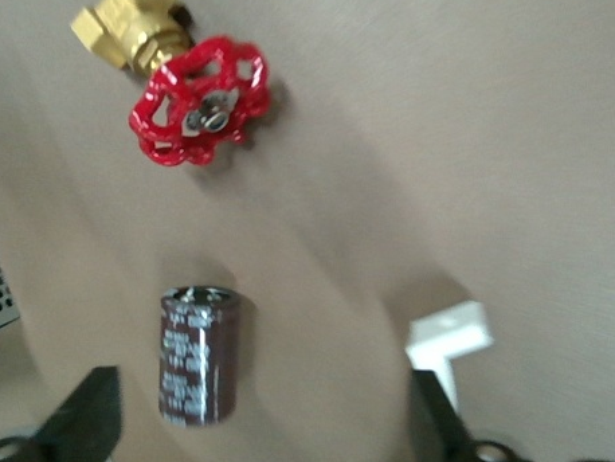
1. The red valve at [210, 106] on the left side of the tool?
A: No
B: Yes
B: Yes
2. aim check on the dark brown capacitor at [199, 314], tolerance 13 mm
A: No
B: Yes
A: No
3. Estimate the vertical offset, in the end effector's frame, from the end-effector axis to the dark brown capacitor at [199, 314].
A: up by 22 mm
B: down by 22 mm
A: up by 22 mm
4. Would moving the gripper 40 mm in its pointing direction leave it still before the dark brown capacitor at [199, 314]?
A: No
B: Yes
A: No
